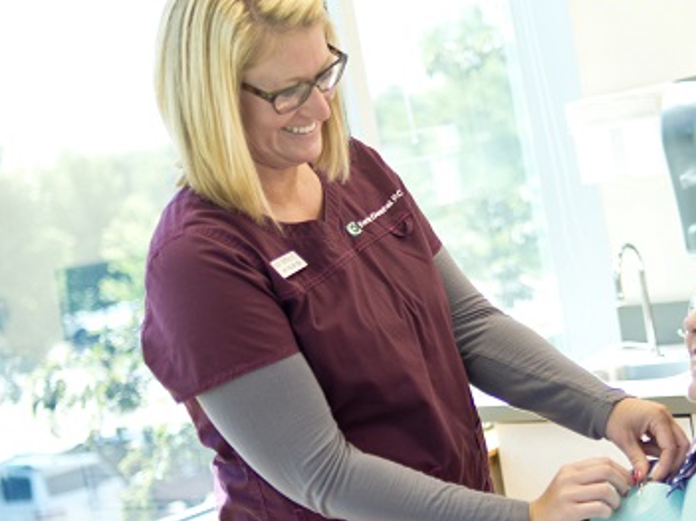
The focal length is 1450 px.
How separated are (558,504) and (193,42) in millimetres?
660

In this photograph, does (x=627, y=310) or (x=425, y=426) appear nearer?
(x=425, y=426)

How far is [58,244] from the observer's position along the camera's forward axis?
279cm

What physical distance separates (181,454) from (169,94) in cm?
138

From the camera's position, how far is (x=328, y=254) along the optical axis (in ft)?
5.80

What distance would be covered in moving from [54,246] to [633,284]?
1462mm

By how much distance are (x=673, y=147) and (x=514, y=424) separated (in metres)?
0.72

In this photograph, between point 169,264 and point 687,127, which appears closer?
point 169,264

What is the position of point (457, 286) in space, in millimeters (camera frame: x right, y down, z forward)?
(152, 36, 2022)

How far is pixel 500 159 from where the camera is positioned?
3.75m

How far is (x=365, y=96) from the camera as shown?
3.31 metres

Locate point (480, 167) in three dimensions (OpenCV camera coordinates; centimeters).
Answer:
(34, -24, 370)

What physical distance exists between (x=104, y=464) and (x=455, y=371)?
113cm

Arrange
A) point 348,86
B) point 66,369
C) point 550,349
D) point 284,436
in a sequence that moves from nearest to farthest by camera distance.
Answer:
point 284,436
point 550,349
point 66,369
point 348,86

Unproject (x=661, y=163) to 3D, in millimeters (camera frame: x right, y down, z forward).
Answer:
(714, -222, 3292)

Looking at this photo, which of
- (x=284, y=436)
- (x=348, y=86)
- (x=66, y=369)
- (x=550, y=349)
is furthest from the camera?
(x=348, y=86)

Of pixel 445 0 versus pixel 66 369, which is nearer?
pixel 66 369

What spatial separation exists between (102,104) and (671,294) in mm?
1439

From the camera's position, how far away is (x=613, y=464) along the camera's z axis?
5.36ft

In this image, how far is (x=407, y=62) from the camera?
11.7 feet

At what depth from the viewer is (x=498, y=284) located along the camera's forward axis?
12.2ft

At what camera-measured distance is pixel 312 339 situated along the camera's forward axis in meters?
1.72

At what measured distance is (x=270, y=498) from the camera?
176 centimetres
